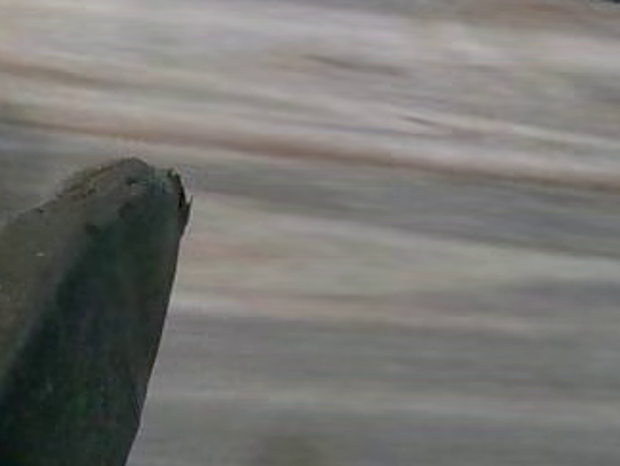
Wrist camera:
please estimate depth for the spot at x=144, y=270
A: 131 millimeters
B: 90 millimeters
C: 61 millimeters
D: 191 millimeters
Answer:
B
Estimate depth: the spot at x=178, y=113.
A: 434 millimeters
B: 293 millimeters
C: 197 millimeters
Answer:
B
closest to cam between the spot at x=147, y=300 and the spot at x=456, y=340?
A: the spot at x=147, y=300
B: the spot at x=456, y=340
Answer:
A
